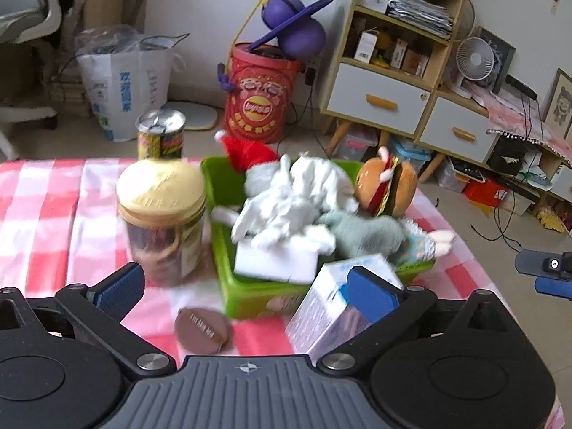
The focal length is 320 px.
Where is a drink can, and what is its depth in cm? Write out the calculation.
Location: (160, 135)
Edges: (137, 133), (183, 133)
Span in the image = 183 - 137 = 46 px
True span ≈ 4.8 cm
Depth = focal length × true span / span in the image = 320 × 4.8 / 46 = 33.4 cm
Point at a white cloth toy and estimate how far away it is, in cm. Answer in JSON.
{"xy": [287, 202], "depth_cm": 29.2}
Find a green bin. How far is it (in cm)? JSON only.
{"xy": [221, 181], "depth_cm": 40.9}
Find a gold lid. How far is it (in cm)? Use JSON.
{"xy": [162, 215], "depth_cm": 25.0}
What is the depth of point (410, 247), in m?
0.309
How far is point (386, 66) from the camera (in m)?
0.955
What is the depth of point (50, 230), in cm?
33.2
